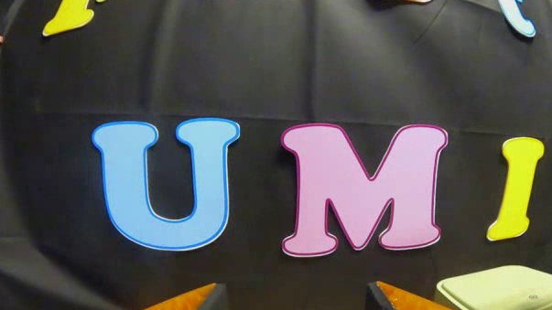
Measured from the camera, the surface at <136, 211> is 59.2 centimeters away.
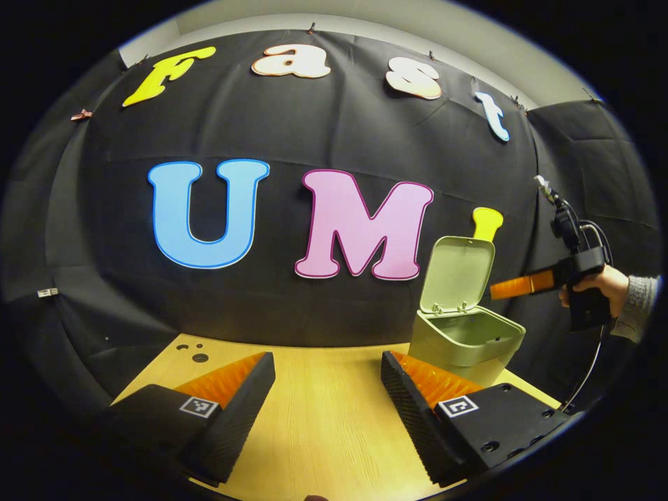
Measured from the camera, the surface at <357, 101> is 48.7 centimeters away.
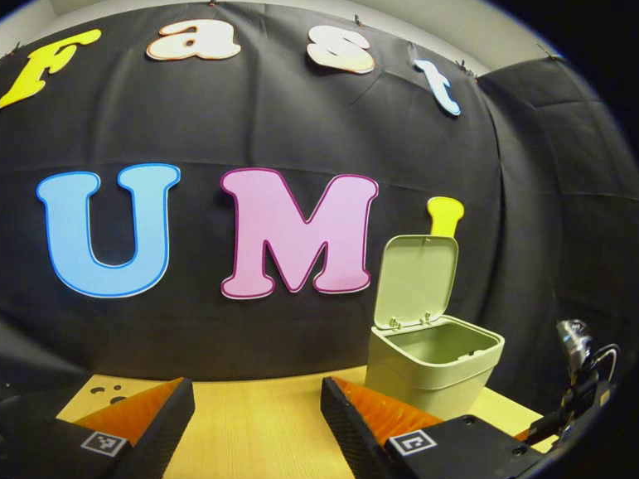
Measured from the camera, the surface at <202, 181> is 49.3 centimeters away.
